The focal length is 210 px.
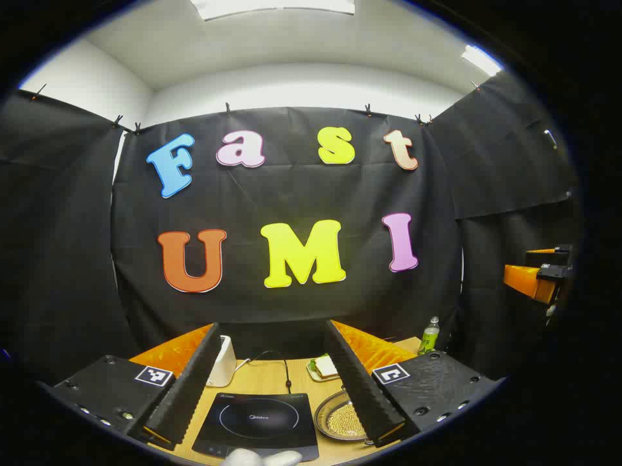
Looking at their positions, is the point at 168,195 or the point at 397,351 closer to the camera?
the point at 397,351

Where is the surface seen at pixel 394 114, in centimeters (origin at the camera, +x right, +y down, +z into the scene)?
(59.2, -87.1, 106.8)

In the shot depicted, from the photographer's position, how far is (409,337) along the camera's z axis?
2.679 ft

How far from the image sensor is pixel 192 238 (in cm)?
73.9

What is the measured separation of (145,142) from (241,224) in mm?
762

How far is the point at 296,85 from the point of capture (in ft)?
3.39

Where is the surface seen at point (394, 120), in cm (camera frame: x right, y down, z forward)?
(53.5, -75.8, 99.9)

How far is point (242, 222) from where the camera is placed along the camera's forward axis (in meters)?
0.80

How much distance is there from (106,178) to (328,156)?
41.59 inches

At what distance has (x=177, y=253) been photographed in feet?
2.32

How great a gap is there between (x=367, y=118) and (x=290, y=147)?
52.2cm

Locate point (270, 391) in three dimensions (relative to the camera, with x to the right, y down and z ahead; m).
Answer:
(-0.097, 0.572, 0.460)

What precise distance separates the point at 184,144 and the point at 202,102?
0.54 meters

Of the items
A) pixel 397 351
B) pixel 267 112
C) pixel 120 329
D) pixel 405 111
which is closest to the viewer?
pixel 397 351

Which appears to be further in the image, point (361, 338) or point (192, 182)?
point (192, 182)

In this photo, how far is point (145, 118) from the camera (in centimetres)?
87.2

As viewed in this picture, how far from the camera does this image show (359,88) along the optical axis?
3.544 feet

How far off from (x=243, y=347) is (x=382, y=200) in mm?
955

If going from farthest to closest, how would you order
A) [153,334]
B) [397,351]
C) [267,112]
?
[267,112], [153,334], [397,351]

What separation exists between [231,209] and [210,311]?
0.49 meters

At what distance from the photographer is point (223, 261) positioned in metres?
0.76

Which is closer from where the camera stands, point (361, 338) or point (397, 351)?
point (397, 351)

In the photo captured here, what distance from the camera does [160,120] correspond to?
77.8 cm
